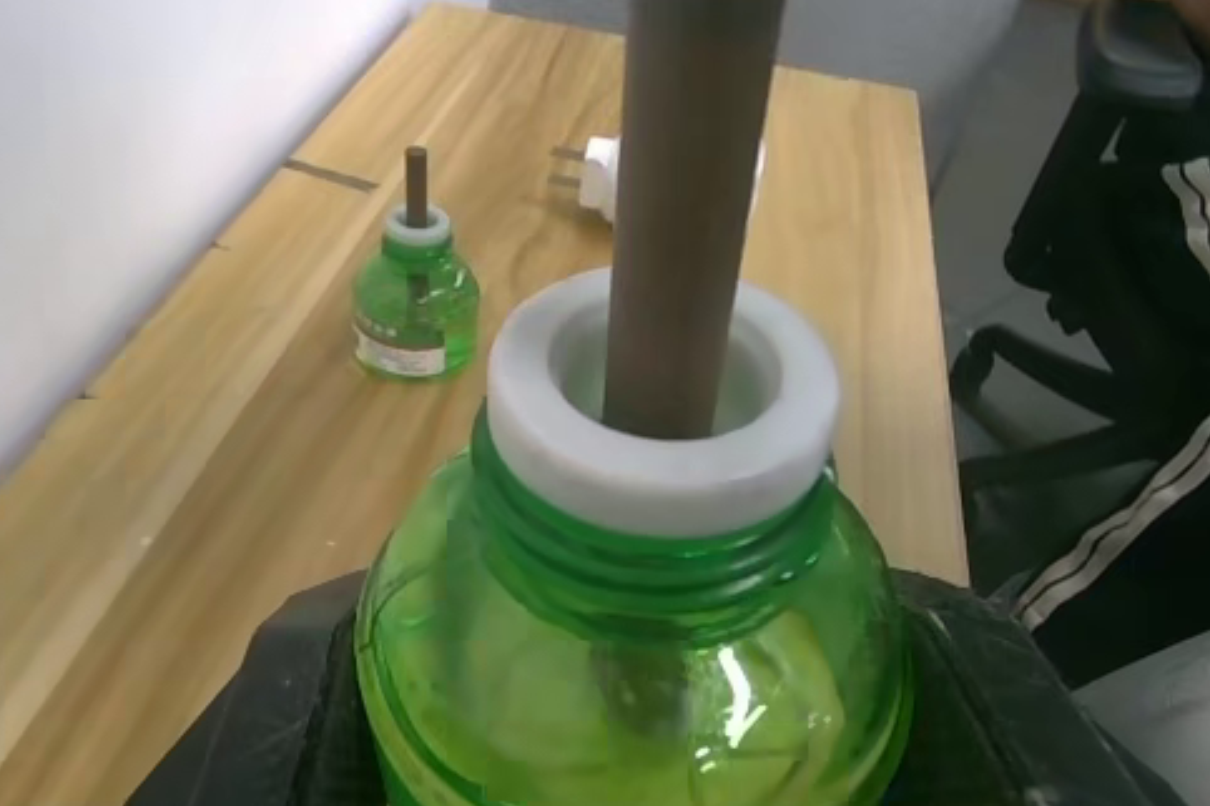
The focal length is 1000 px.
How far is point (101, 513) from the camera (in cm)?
26.8
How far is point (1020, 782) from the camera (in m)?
0.06
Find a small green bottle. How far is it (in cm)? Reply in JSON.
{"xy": [631, 651], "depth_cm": 6.6}
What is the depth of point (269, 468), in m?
0.28
